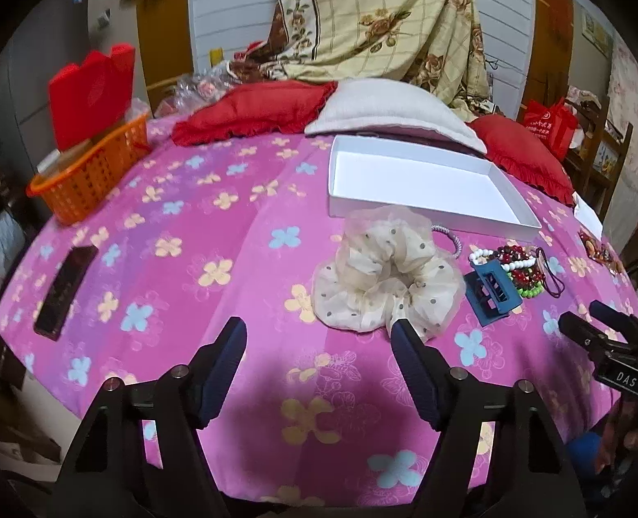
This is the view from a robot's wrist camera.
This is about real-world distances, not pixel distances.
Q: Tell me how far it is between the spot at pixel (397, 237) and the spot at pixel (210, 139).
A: Approximately 505 mm
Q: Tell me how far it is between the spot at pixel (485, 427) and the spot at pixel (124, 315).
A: Approximately 369 mm
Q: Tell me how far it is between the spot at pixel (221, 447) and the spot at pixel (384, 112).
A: Approximately 599 mm
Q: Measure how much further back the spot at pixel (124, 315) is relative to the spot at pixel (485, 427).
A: Approximately 65 mm
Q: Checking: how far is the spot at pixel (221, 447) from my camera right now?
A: Approximately 140 mm
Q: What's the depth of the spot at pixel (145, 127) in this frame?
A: Approximately 409 mm
